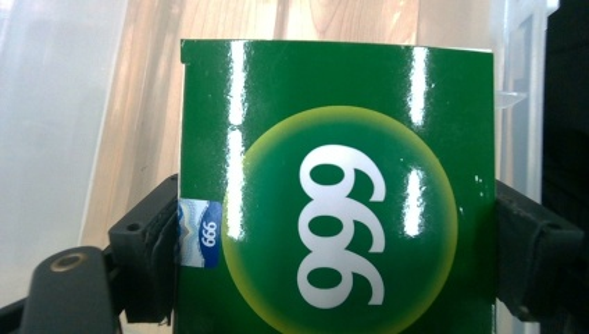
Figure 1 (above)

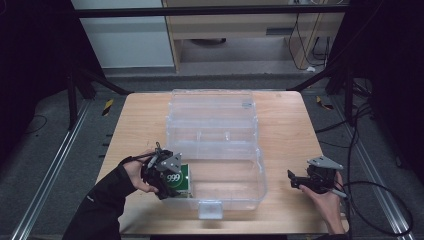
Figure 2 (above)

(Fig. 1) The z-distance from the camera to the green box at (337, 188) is 7 centimetres.
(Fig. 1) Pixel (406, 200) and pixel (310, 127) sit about 3 centimetres from each other.
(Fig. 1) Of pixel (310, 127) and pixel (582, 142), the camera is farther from pixel (582, 142).
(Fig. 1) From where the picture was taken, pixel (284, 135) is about 7 centimetres away.
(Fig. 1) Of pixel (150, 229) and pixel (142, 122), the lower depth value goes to pixel (150, 229).
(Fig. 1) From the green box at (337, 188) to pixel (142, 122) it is 18 centimetres.
